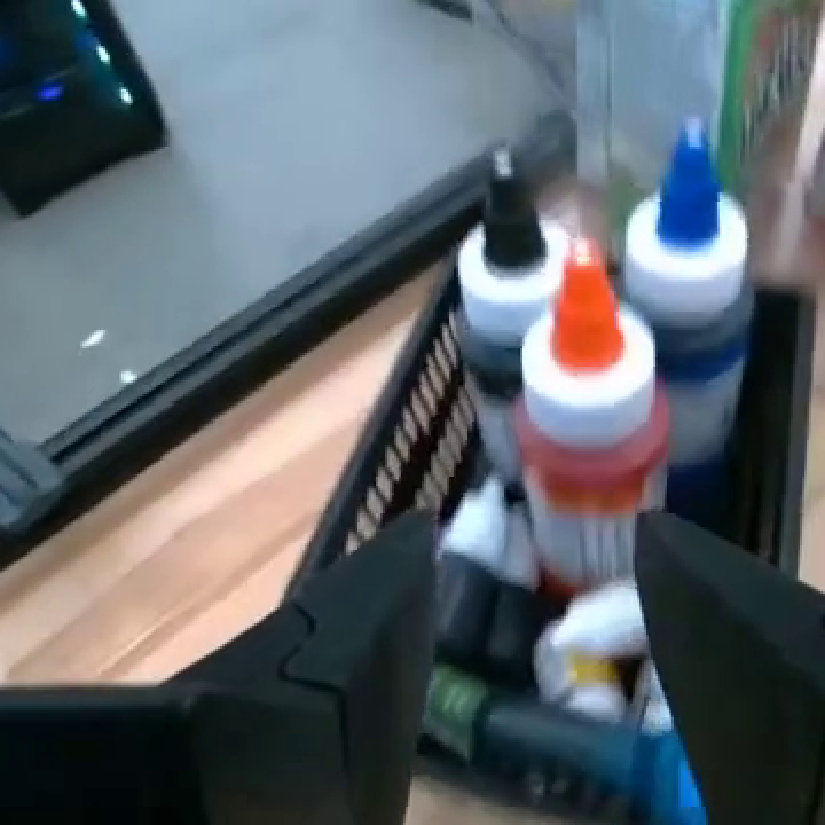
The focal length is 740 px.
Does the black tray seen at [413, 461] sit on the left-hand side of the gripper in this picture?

yes

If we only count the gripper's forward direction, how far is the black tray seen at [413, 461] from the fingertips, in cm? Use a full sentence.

The approach-axis offset between the TCP and the black tray seen at [413, 461] is 10.5 cm.

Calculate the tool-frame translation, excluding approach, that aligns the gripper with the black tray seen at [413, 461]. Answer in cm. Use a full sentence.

The in-plane displacement from the gripper axis to the black tray seen at [413, 461] amounts to 2.8 cm to the left and 3.1 cm down.

